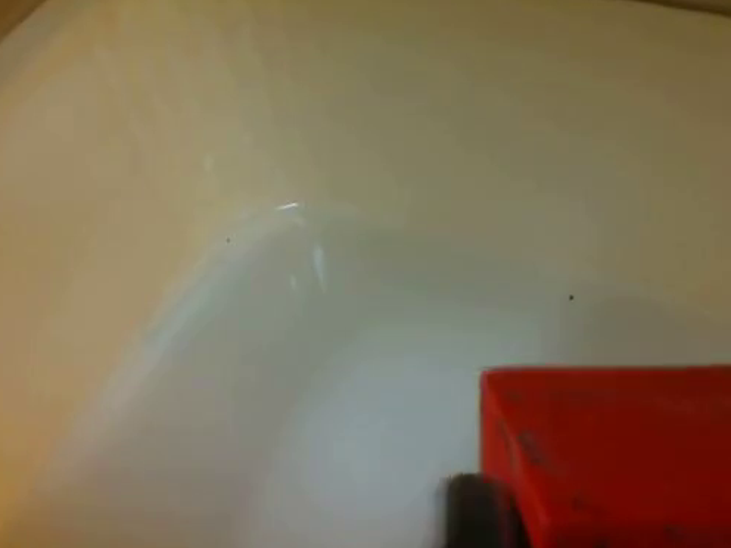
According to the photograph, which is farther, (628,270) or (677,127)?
(628,270)

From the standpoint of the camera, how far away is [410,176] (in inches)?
13.79

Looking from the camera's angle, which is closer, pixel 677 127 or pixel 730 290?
pixel 677 127

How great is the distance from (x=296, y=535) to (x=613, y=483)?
8.31 inches

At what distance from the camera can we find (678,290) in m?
0.338

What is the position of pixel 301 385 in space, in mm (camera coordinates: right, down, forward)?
(-24, 42, 336)

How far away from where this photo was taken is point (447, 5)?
280 mm

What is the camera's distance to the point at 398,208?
367mm

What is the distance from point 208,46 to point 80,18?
0.048 m

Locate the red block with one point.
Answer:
[650,486]

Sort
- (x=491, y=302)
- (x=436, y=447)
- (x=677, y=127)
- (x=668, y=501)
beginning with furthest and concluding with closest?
1. (x=491, y=302)
2. (x=436, y=447)
3. (x=677, y=127)
4. (x=668, y=501)

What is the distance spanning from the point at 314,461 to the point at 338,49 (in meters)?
0.145

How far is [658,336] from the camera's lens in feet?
1.107

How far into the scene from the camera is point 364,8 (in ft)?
0.968

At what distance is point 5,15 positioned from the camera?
261mm

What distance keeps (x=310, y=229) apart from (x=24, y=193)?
0.129 metres

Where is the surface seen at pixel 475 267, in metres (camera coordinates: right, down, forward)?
(0.044, -0.003, 0.362)

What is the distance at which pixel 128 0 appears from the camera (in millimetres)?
298
